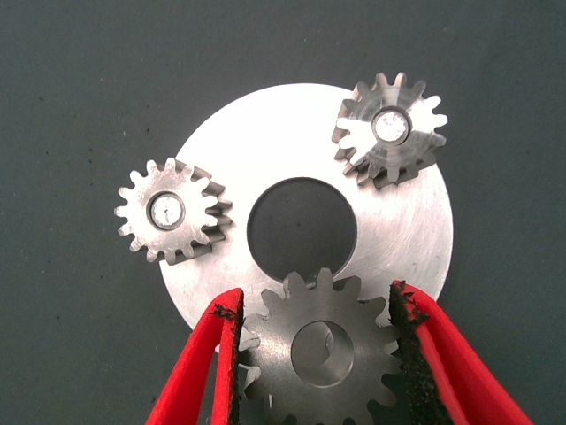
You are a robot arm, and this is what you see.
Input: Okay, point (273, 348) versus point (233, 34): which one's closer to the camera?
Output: Pretty sure it's point (273, 348).
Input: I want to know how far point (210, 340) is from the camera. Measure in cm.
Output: I'd say 8.0 centimeters.
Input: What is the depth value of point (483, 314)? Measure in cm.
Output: Roughly 15.8 centimeters.
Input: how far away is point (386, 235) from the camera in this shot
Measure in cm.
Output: I'd estimate 15.5 centimeters.
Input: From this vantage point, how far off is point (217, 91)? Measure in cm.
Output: Maybe 16.6 centimeters.
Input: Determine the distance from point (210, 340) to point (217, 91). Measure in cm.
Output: Roughly 12.5 centimeters.
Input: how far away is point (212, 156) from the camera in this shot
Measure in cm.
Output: Estimated at 15.7 centimeters.
